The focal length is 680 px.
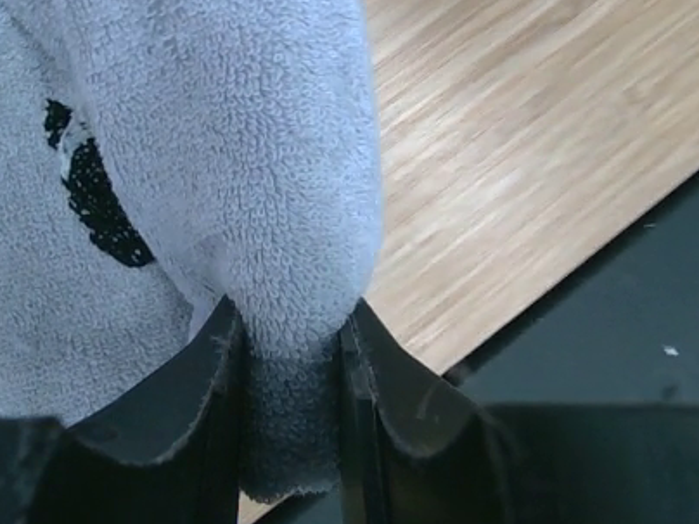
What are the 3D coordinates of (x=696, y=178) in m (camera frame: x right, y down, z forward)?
(0.106, -0.026, 0.211)

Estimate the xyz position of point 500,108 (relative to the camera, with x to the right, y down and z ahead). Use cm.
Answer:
(4.3, -4.4, 19.2)

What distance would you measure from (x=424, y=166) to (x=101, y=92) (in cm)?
9.6

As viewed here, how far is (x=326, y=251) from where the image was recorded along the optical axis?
0.119m

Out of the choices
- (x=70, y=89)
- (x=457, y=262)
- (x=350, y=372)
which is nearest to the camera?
(x=350, y=372)

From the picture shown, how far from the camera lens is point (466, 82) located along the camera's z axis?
0.189 m

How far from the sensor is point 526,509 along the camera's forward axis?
1.69 inches

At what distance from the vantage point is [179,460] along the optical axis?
67 millimetres

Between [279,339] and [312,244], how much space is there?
1.8 cm

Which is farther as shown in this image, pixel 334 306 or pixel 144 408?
pixel 334 306

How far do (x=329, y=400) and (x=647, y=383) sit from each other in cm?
13.1

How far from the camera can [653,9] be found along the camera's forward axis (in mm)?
200

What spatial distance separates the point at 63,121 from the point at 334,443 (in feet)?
0.308

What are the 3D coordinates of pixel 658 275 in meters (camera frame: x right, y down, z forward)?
(0.093, 0.004, 0.211)

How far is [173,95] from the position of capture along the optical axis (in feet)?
0.381

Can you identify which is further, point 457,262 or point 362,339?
point 457,262

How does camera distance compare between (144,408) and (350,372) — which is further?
(350,372)

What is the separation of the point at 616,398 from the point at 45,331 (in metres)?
0.163

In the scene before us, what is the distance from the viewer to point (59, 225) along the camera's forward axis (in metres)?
0.153

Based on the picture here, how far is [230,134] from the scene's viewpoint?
0.115 meters

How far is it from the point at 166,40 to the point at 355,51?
3.5cm

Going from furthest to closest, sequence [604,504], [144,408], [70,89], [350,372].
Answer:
1. [70,89]
2. [350,372]
3. [144,408]
4. [604,504]

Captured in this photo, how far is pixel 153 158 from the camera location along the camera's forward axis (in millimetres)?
121
